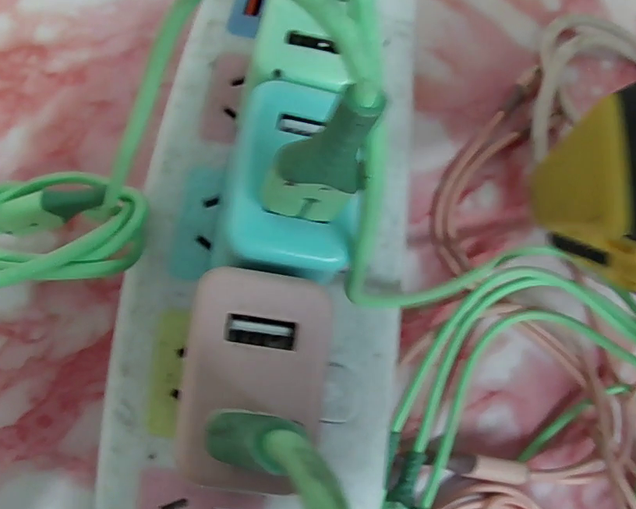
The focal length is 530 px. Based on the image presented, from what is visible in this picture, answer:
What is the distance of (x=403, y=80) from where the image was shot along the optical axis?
0.577 feet

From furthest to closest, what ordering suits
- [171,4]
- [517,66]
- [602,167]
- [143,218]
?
[517,66], [171,4], [143,218], [602,167]

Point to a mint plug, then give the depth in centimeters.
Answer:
[291,37], 11.7 centimeters

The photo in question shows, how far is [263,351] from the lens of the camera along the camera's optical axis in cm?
9.6

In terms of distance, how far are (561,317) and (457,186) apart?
0.212 ft

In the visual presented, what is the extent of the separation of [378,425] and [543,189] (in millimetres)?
78

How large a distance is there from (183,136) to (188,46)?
0.115 ft

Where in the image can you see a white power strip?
(396, 158)

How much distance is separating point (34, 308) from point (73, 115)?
72 millimetres

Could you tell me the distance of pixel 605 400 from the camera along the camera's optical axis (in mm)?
187

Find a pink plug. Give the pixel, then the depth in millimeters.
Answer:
(249, 400), 95 millimeters

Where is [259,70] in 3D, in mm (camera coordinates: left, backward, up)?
(13, -113, 41)

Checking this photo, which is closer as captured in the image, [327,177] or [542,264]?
[327,177]

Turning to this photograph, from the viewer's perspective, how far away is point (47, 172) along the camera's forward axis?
16.7 cm

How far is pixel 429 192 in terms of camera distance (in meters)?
0.196

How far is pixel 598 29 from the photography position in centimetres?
25.5

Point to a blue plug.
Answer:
(269, 227)

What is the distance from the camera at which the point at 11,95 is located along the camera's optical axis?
0.171 m

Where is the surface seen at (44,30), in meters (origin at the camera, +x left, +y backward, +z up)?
(0.114, -0.182, 0.097)

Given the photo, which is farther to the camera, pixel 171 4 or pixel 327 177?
pixel 171 4

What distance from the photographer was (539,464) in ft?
0.579
